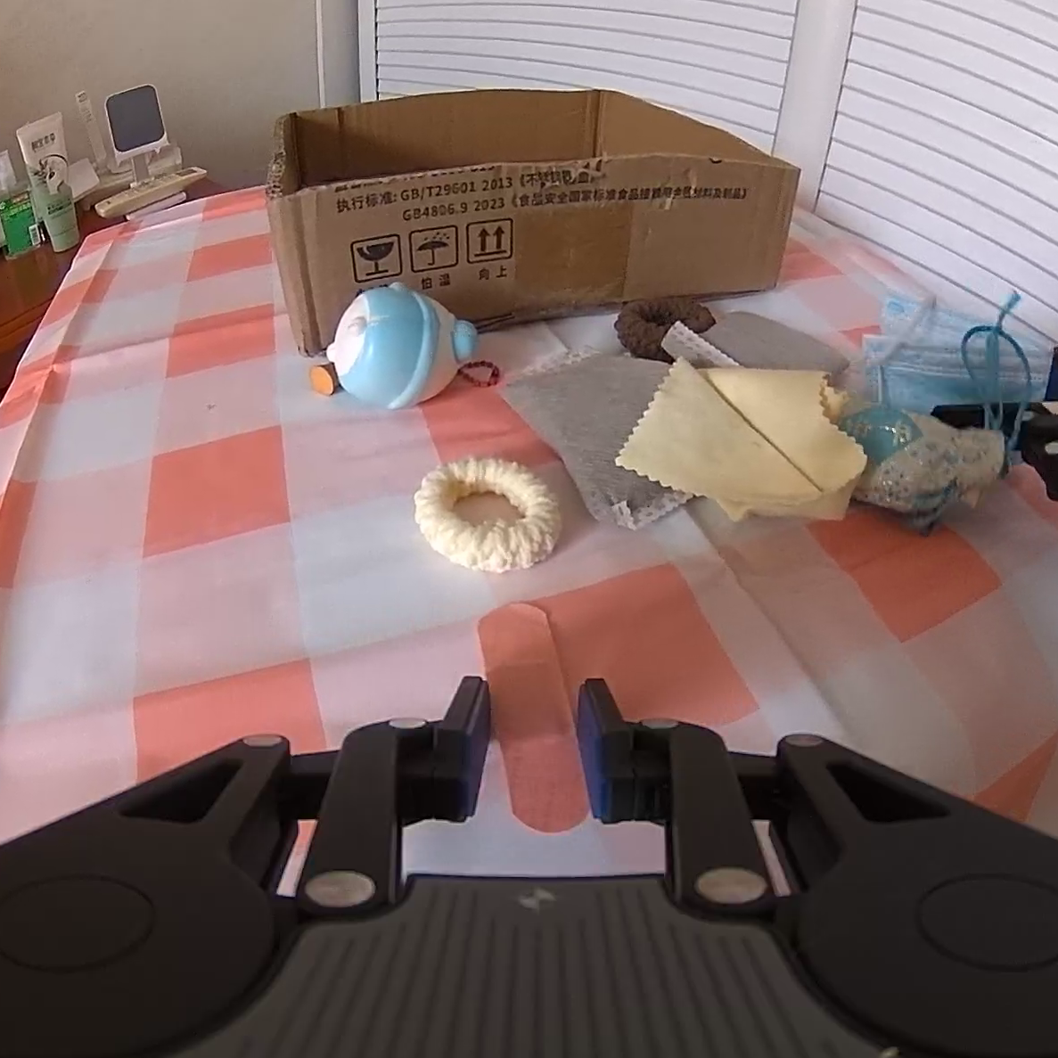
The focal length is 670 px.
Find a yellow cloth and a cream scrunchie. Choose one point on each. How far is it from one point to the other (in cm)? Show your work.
Yellow cloth: pixel (743, 438), depth ≈ 20.7 cm
Cream scrunchie: pixel (496, 546), depth ≈ 19.5 cm
Offset across the image ≈ 8.6 cm
Depth offset = 20.7 − 19.5 = 1.2 cm
Straight-line distance = √(offset across the image² + depth offset²) = √(8.6² + 1.2²) = 8.7 cm
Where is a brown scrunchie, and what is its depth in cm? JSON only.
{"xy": [643, 322], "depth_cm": 28.4}
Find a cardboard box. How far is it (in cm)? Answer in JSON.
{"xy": [510, 205], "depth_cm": 25.4}
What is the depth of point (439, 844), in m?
0.143
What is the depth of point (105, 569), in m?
0.194
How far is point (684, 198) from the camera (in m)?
0.276
